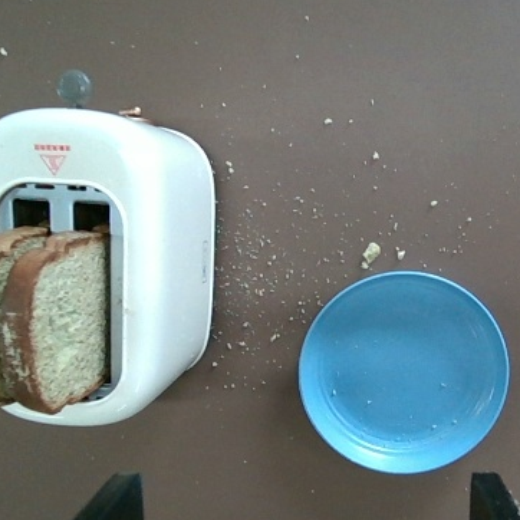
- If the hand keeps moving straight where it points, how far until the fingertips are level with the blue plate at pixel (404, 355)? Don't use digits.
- Thirty-seven centimetres
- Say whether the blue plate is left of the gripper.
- No
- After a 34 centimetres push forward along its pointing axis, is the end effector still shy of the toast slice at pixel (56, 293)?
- No
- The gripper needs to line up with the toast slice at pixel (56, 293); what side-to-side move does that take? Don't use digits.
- Left: sixteen centimetres
